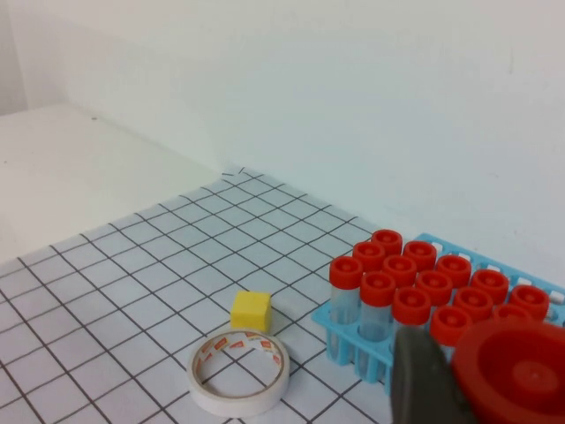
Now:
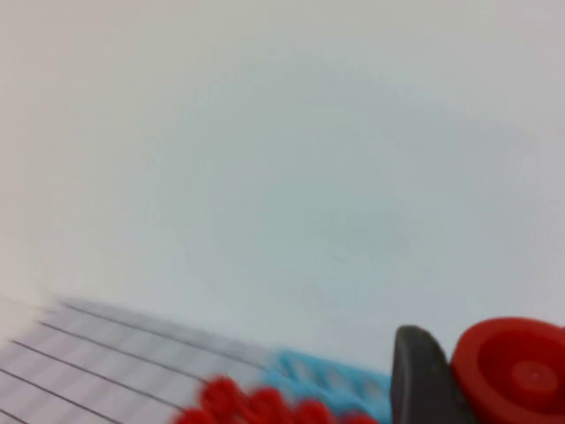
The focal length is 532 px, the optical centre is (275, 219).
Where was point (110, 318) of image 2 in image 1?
[275, 186]
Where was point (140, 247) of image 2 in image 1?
[318, 132]
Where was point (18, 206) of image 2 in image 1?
[224, 83]
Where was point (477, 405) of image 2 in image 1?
on the gripper
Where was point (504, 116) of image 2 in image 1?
out of view
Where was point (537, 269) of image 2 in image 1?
out of view
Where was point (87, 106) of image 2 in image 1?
out of view
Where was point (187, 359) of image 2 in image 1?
[335, 226]
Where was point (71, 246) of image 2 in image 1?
[259, 122]
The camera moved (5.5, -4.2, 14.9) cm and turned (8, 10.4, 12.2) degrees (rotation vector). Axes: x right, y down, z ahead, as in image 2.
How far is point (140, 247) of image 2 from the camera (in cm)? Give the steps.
Match in image 1: (318, 132)
Lens distortion: small
Without the rotation = (318, 132) rotated by (-8, -10.4, -12.2) degrees = (210, 210)
Disparity in x = 210 - 140 = 70 px
Pixels from centre = 210 - 275 = -65 px
Depth = (focal length × move right - pixels from centre × move ahead) / disparity = (532 × 5.5 - (-65) × 14.9) / 70 = (2926 - (-968.5)) / 70 = 3894.5 / 70 = 55.6 cm
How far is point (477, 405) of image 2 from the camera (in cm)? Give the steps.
Match in image 1: it moves with the camera, so can't triangulate
Depth by eye ≈ 9.8 cm
